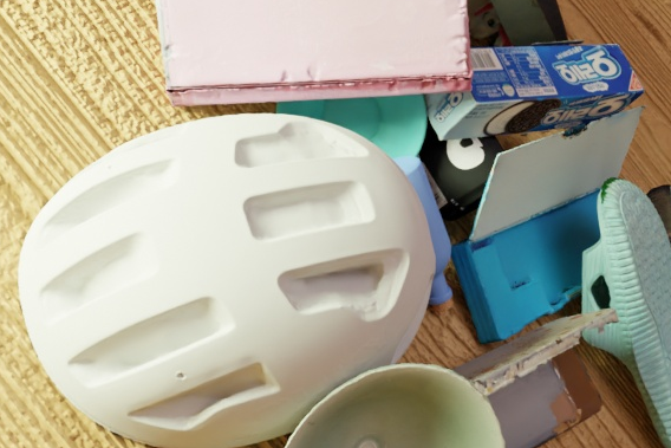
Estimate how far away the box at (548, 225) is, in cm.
98.3
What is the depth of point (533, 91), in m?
0.91
